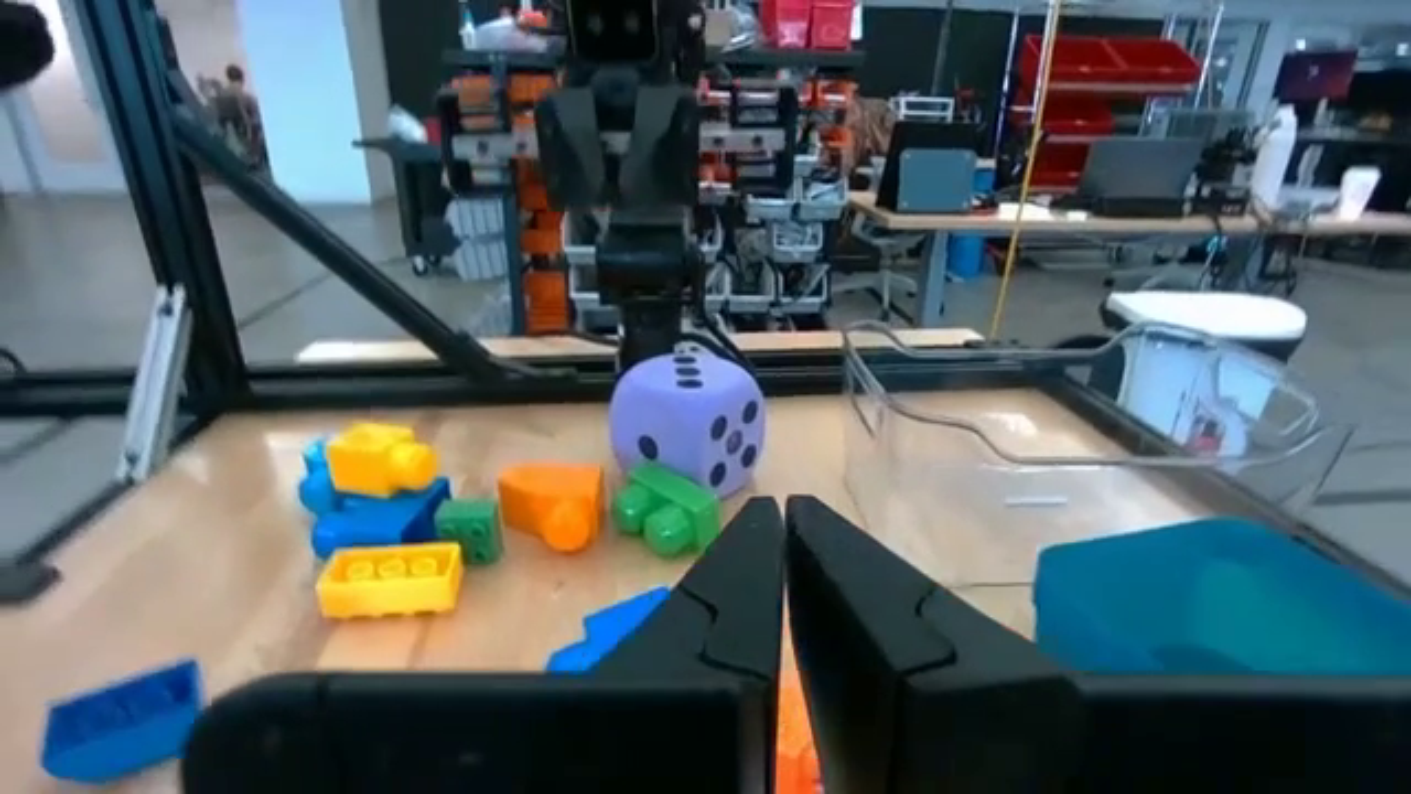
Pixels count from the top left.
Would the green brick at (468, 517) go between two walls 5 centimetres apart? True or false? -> true
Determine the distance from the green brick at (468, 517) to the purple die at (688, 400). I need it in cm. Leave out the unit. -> 14.5
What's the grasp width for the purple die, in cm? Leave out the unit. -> 10.4
